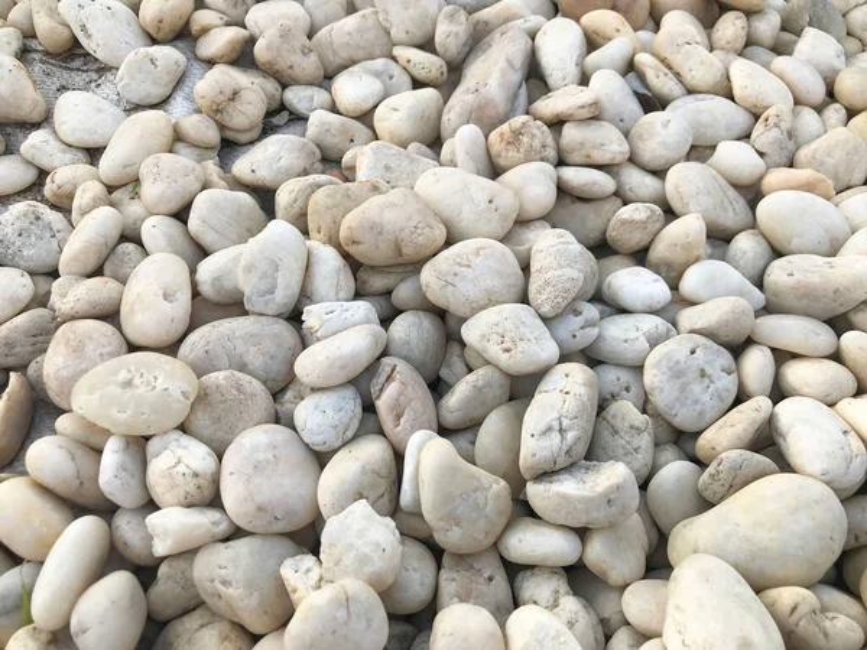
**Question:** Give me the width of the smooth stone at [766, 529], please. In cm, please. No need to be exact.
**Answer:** 4 centimetres

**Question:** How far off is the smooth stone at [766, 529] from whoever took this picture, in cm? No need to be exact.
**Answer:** 43 centimetres

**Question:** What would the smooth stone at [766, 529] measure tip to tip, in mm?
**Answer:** 62 millimetres

